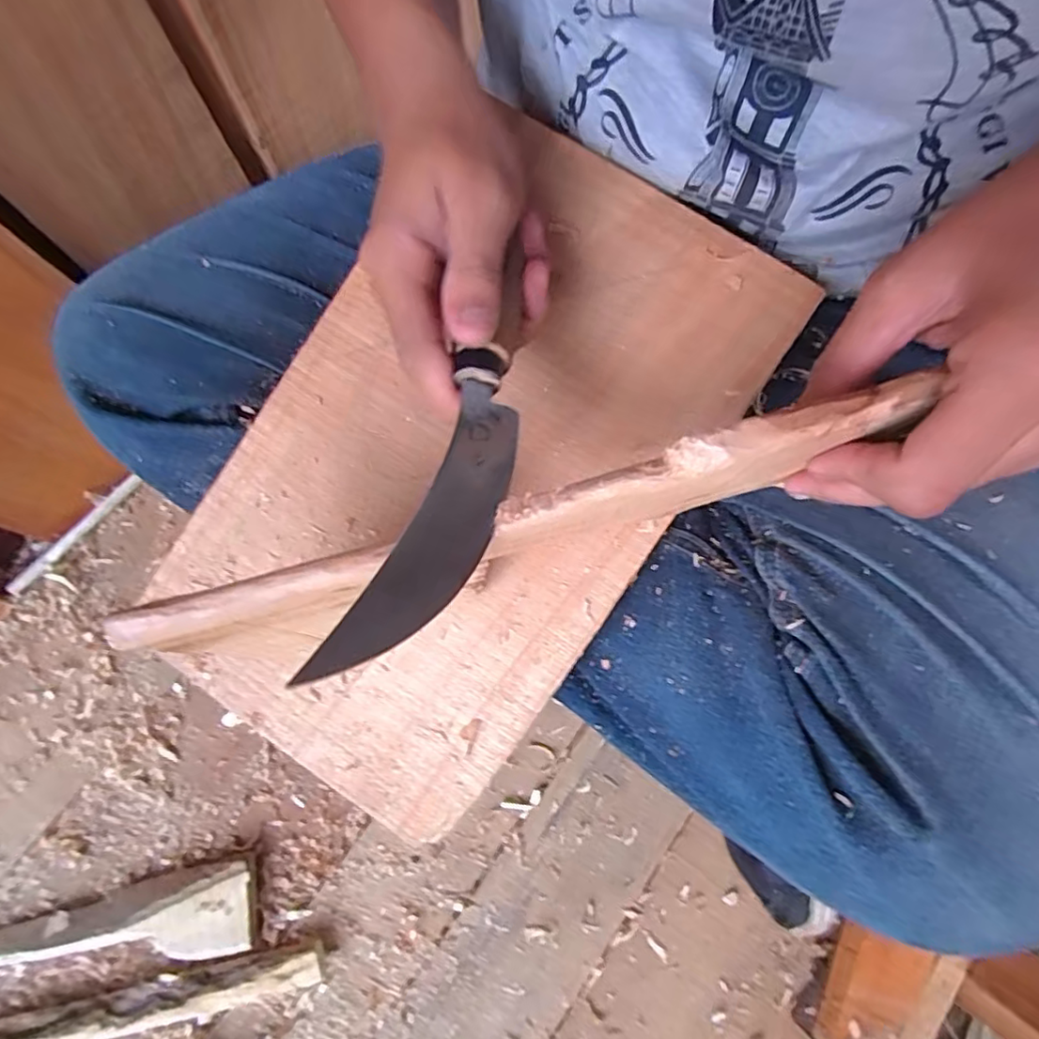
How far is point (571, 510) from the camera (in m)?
0.163
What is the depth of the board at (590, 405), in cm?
28.6
